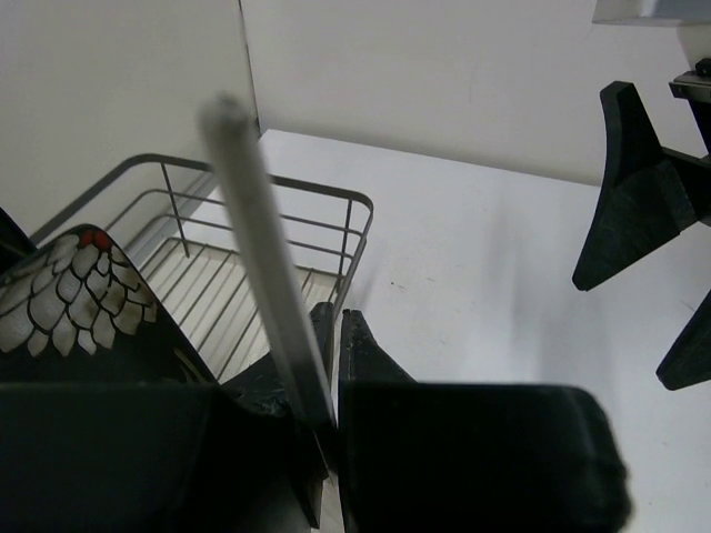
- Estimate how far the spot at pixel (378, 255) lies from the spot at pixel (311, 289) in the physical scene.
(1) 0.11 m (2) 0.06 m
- 1
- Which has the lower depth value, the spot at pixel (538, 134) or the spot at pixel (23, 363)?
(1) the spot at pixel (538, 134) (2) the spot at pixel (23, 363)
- 2
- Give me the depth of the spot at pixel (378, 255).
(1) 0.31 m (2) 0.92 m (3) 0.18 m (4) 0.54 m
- 4
